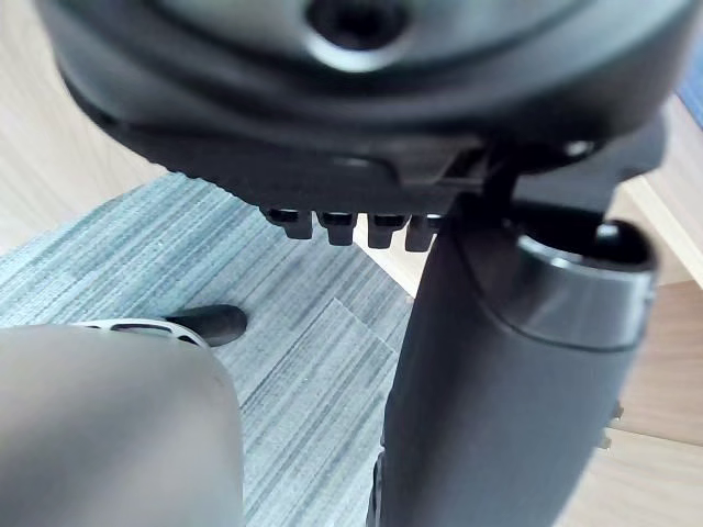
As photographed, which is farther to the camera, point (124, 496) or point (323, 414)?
point (323, 414)

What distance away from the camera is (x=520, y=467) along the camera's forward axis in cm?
5.1

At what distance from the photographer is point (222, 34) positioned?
1.48 inches

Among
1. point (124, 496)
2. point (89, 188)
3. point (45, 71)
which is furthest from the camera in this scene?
point (89, 188)

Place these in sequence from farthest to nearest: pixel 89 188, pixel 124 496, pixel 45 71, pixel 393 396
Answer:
pixel 89 188
pixel 45 71
pixel 124 496
pixel 393 396

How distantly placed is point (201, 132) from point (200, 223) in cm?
58.8

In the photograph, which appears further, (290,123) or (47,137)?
(47,137)

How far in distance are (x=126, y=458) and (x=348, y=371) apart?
1.604ft

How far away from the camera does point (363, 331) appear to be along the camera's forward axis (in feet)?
2.12

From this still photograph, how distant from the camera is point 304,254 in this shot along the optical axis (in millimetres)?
625

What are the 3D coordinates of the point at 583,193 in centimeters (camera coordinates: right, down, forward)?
(3.1, -1.2, 4.7)

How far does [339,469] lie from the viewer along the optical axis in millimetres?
599

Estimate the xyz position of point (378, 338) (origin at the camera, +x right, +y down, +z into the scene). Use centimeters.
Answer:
(2.6, 11.8, 65.7)

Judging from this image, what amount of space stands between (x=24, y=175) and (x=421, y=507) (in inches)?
19.15

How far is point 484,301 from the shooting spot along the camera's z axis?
4.6 centimetres

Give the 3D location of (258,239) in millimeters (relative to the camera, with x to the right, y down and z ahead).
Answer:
(-196, -74, 599)

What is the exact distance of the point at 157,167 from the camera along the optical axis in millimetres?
489

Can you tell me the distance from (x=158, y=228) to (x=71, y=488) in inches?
19.82

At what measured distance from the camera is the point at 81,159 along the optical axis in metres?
0.38

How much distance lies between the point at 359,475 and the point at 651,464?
48.2cm

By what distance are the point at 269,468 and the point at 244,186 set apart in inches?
24.16

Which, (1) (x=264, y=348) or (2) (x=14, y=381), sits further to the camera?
(1) (x=264, y=348)

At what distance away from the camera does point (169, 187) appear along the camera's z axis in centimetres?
55.8
